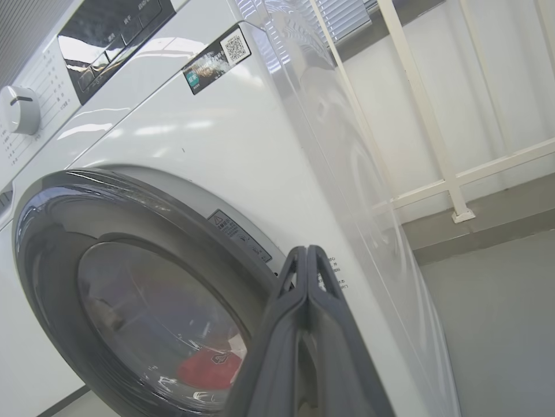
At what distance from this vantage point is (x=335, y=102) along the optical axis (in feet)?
1.412

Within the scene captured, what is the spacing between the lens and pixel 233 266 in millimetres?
248

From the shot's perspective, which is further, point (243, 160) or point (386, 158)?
point (386, 158)

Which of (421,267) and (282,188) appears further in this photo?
(421,267)

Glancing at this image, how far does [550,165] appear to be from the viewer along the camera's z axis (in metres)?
0.898

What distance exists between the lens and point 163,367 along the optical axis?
47.2 centimetres

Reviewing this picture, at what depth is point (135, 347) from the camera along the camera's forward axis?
470 millimetres

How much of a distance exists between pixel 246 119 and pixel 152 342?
16.85 inches

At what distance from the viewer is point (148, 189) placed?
26.2 cm

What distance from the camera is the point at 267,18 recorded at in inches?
10.71

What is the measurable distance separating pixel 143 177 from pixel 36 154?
0.171 m

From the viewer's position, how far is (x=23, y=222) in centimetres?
35.8

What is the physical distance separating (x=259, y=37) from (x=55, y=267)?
399mm

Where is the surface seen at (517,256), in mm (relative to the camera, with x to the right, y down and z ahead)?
(721, 146, 780)

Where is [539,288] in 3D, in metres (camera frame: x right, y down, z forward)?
(0.664, 0.202, 0.649)

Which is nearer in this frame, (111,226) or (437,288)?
(111,226)

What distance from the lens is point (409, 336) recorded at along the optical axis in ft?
1.089

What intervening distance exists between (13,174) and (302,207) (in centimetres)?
40.2

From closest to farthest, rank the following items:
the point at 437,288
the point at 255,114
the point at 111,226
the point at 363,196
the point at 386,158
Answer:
the point at 255,114
the point at 111,226
the point at 363,196
the point at 437,288
the point at 386,158

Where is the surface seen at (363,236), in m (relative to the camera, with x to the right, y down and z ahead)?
(0.096, 0.031, 0.309)

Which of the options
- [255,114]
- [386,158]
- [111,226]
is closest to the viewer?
[255,114]

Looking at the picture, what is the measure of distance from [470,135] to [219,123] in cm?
96.7

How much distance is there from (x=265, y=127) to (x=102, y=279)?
359 mm
